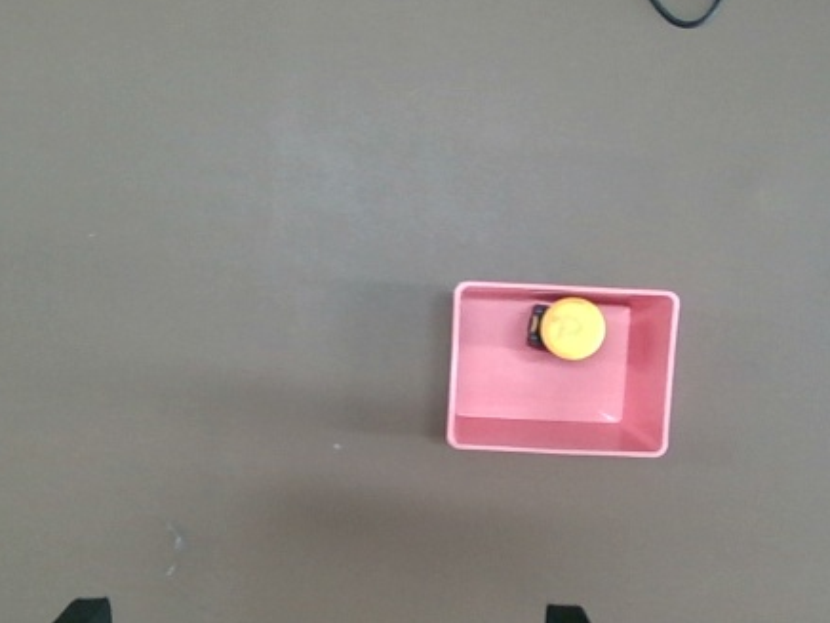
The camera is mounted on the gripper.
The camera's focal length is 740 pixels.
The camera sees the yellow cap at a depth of 47.0 cm.
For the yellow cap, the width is 4.1 cm.
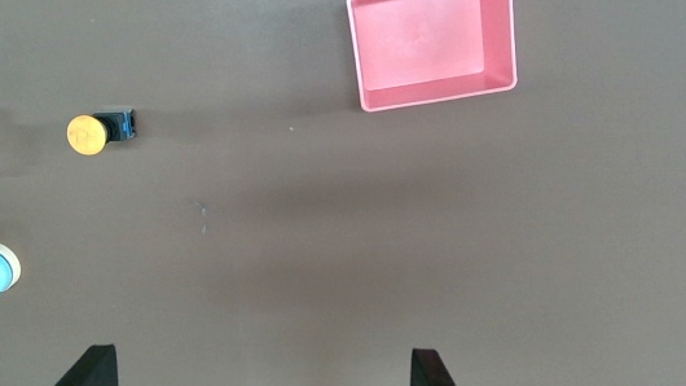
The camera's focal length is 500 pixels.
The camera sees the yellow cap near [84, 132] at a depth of 48.3 cm.
